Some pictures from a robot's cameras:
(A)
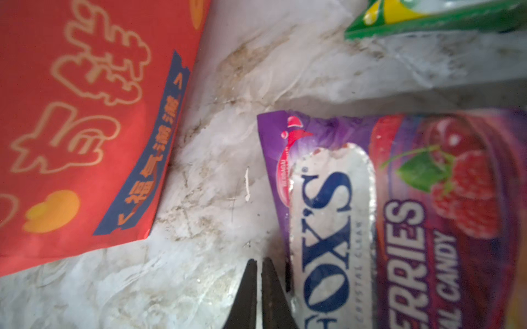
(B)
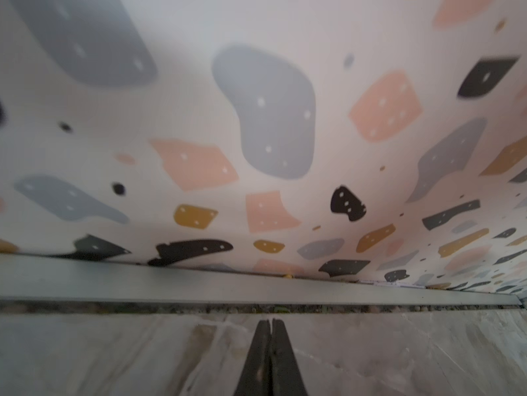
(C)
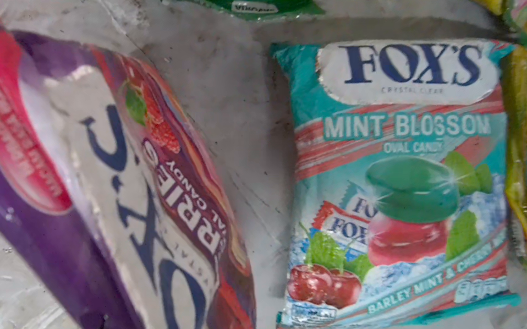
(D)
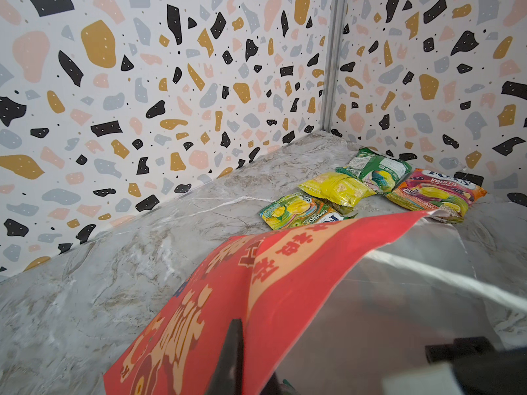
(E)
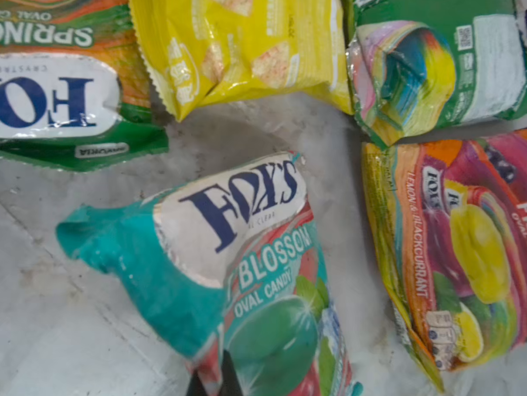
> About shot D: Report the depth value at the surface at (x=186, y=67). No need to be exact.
Roughly 49cm.
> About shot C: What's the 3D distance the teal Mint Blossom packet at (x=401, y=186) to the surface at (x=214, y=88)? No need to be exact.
Roughly 11cm.
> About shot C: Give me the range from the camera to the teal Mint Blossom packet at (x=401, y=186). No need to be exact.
Roughly 20cm.
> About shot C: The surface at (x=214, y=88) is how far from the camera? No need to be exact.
Roughly 21cm.
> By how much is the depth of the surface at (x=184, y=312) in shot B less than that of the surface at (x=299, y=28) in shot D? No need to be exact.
49cm.
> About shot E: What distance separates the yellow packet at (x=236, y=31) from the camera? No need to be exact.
Roughly 13cm.
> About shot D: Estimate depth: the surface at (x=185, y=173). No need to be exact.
Roughly 59cm.
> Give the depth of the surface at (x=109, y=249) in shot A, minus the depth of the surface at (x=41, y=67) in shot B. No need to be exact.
8cm.
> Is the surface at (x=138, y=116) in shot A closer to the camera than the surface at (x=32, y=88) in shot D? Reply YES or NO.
YES.
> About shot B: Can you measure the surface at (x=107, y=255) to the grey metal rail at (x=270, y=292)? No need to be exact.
Roughly 11cm.
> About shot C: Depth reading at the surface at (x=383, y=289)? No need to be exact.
Roughly 20cm.
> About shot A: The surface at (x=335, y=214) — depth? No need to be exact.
Roughly 7cm.
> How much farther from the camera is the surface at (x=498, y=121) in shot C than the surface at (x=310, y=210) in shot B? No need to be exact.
10cm.
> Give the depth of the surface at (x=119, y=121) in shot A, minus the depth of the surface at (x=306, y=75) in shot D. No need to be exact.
-63cm.
